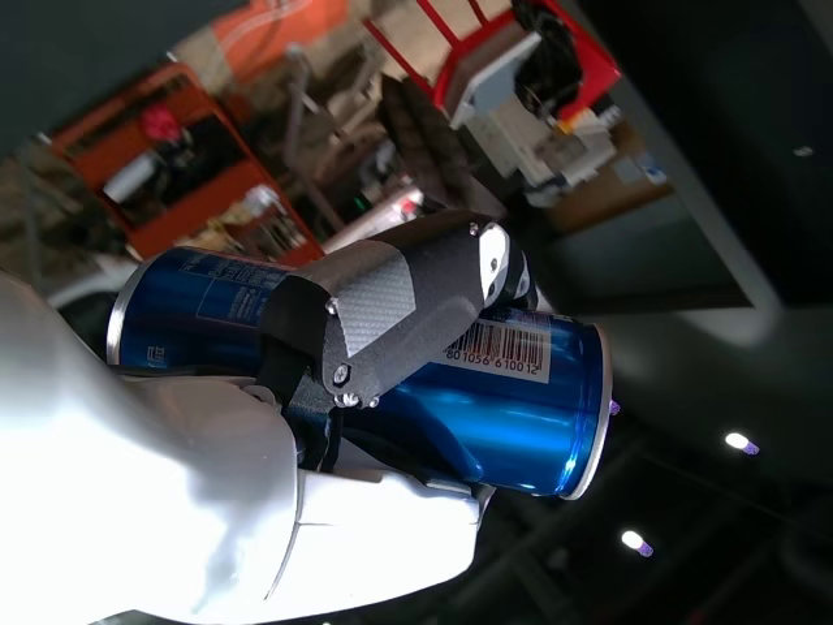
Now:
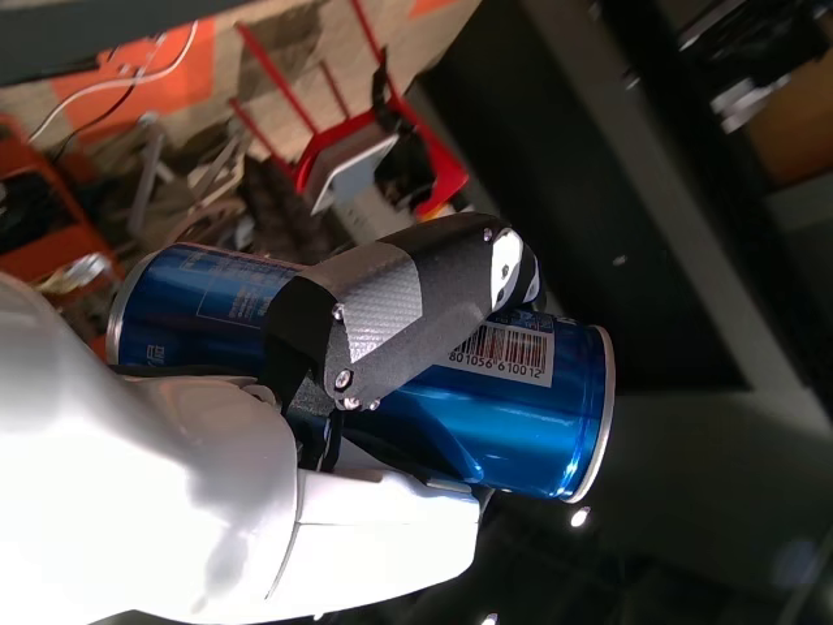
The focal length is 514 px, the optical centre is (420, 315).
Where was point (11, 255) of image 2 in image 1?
[199, 191]
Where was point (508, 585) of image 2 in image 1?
[653, 501]
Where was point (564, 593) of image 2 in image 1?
[715, 513]
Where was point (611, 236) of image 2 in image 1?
[793, 123]
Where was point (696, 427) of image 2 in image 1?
out of view
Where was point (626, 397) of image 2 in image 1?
[798, 310]
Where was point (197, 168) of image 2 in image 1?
[336, 95]
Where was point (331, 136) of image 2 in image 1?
[467, 43]
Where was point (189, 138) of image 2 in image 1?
[329, 65]
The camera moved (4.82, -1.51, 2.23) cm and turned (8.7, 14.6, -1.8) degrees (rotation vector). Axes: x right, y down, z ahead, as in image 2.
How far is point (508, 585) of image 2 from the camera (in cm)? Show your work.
In image 1: (653, 501)
Lens distortion: small
Corrected for the turn = (653, 501) rotated by (-8.7, -14.6, 1.8) degrees = (512, 582)
Parallax in x = 512 - 508 = 4 px, too small to triangulate
Estimated depth ≈ 413.5 cm
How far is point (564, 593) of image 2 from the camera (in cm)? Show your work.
In image 1: (715, 513)
Lens distortion: small
Corrected for the turn = (715, 513) rotated by (-8.7, -14.6, 1.8) degrees = (567, 589)
Parallax in y = 589 - 593 = -4 px, too small to triangulate
Estimated depth ≈ 400.9 cm
